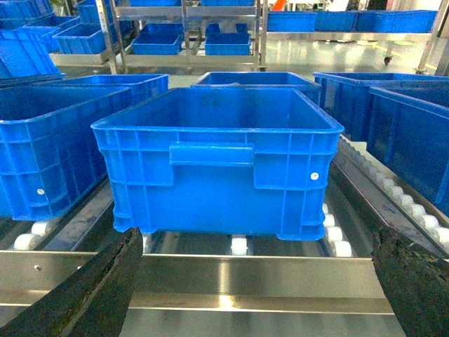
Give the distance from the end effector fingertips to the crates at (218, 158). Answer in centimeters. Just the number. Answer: 24.0
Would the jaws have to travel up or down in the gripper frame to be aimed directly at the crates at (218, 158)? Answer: down
